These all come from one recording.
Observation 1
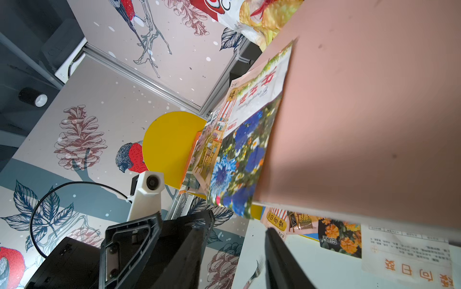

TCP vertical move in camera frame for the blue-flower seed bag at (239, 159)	Up.
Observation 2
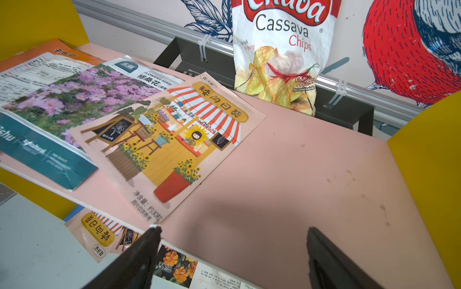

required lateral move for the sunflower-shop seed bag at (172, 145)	Left.
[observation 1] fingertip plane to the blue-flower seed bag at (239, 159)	0.06m.
